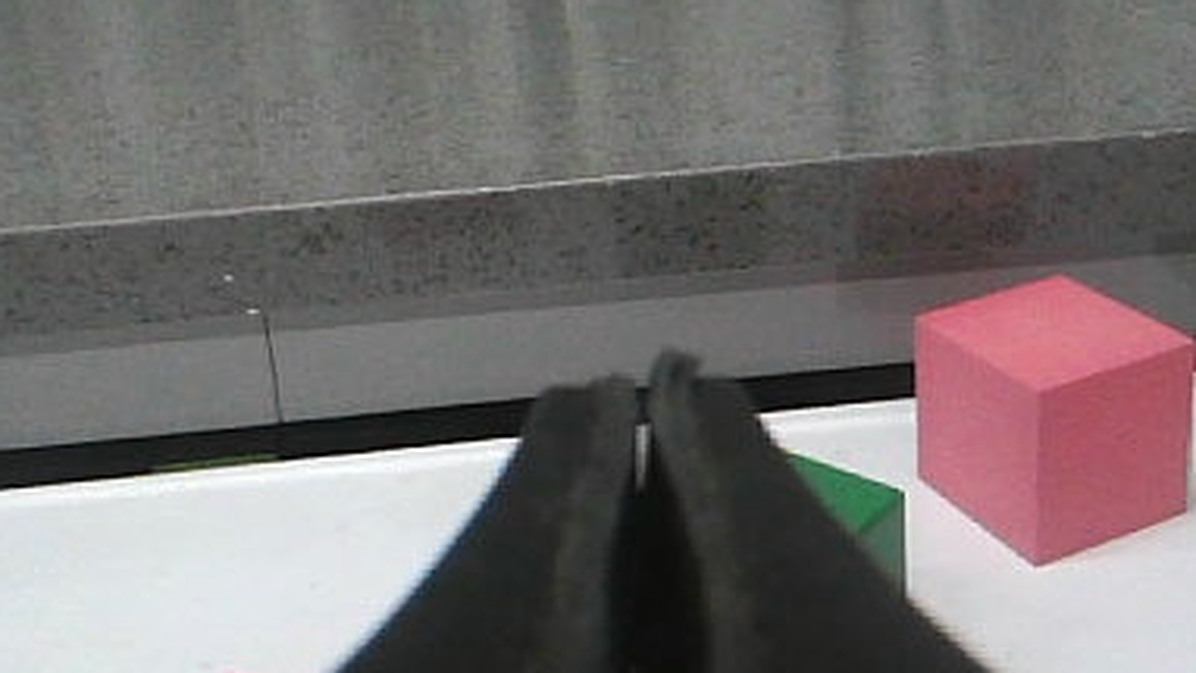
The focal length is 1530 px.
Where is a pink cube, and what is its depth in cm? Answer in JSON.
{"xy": [1056, 392], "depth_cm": 44.7}
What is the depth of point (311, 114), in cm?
63.1
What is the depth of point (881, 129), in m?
0.56
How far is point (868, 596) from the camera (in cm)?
8.5
